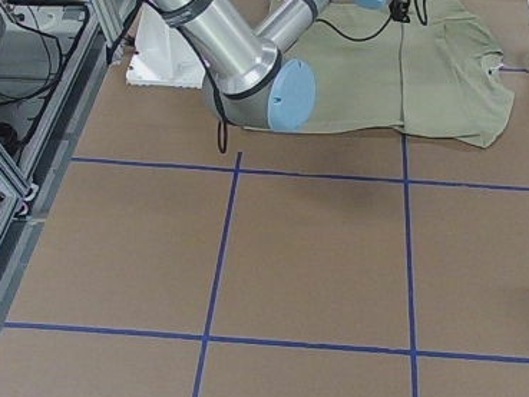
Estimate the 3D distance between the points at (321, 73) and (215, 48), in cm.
71.1
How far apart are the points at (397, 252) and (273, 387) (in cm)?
37.8
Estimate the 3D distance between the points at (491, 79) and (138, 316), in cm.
106.5
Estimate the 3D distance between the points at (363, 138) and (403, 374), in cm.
57.5
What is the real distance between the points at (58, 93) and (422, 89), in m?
1.774
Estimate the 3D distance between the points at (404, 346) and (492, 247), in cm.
30.4
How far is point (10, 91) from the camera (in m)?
2.428
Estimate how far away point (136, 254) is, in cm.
112.4
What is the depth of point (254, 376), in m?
0.979
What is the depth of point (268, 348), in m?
1.010
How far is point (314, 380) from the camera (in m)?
0.979
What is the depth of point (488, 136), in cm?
130.3
